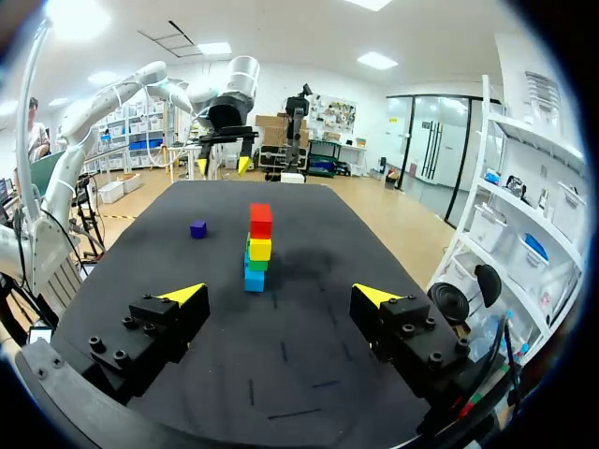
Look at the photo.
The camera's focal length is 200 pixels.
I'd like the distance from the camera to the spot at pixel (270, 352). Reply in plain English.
Looking through the camera, the spot at pixel (270, 352) is about 210 millimeters away.

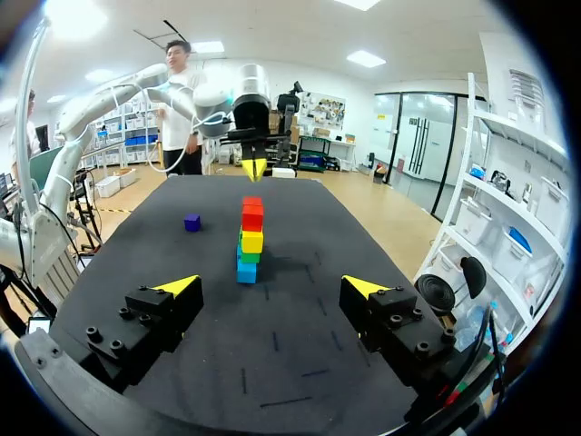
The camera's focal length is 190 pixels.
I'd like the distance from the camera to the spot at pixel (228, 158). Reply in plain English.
Looking through the camera, the spot at pixel (228, 158) is about 3989 millimeters away.

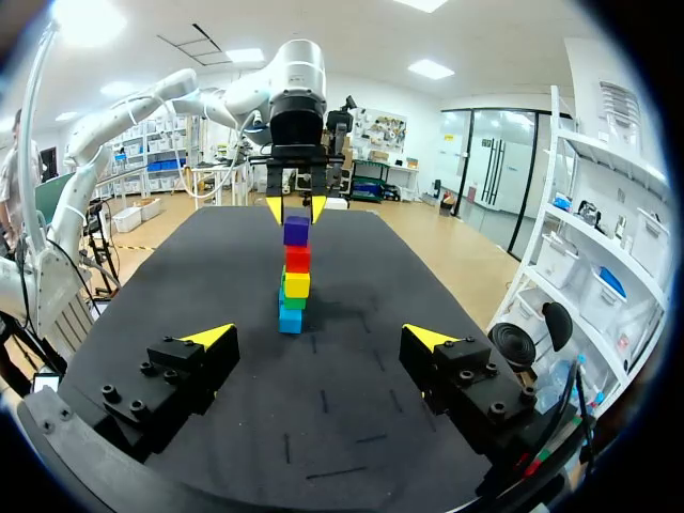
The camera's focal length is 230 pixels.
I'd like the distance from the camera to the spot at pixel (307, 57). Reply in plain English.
Looking through the camera, the spot at pixel (307, 57) is about 282 millimeters away.

